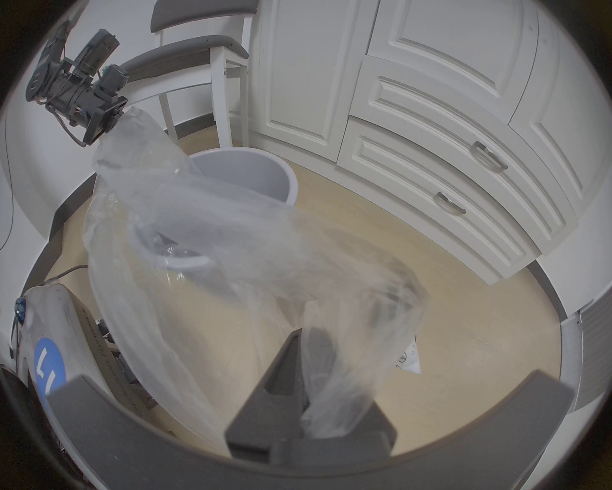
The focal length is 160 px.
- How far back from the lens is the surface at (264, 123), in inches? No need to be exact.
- around 24 in
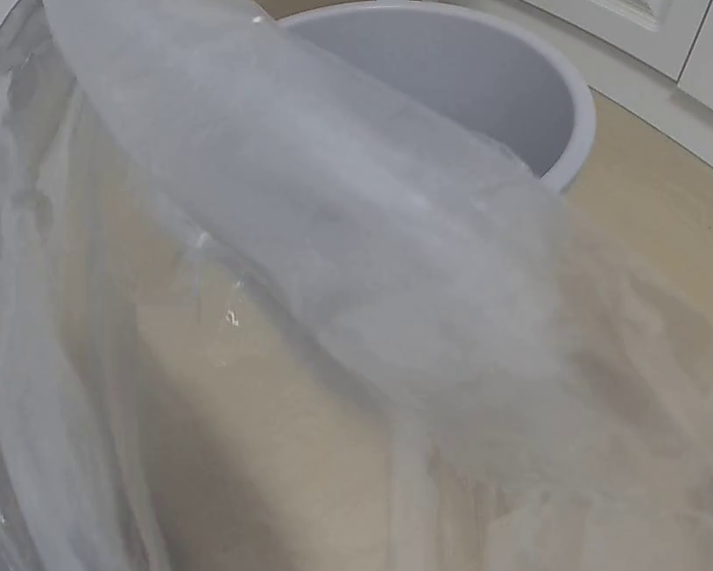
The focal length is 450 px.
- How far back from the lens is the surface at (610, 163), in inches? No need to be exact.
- around 20 in
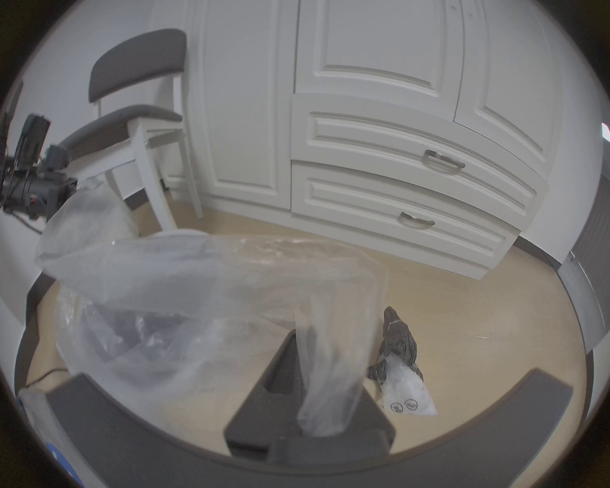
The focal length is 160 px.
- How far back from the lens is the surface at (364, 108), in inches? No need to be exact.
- around 12 in
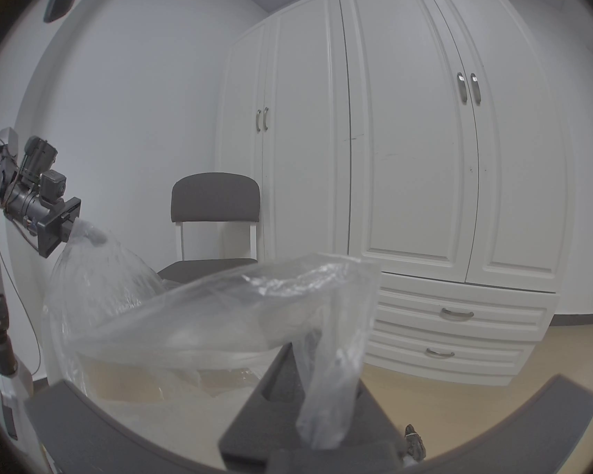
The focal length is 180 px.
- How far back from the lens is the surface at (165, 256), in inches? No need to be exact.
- around 38 in
